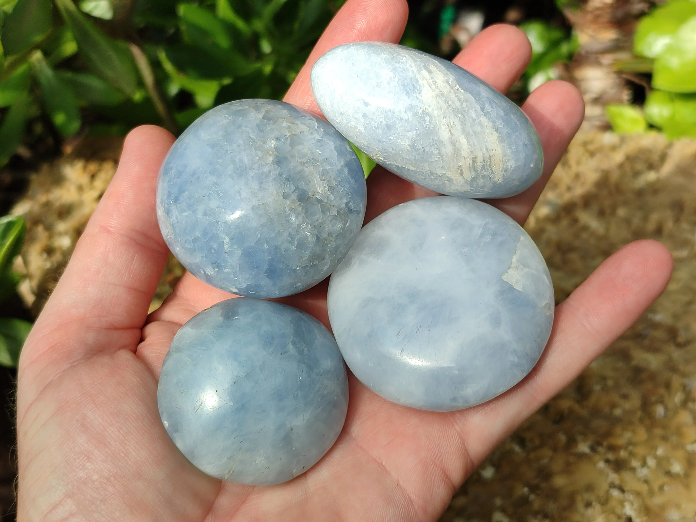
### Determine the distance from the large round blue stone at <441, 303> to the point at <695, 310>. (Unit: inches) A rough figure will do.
Estimated: 4 inches.

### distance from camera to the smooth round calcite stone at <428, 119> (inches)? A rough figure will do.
Close to 8 inches.

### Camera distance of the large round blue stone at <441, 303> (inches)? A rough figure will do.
I'd say 8 inches.

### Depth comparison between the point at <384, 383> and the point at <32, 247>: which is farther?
It would be the point at <32, 247>.

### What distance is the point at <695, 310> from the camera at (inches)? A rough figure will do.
I'd estimate 10 inches.

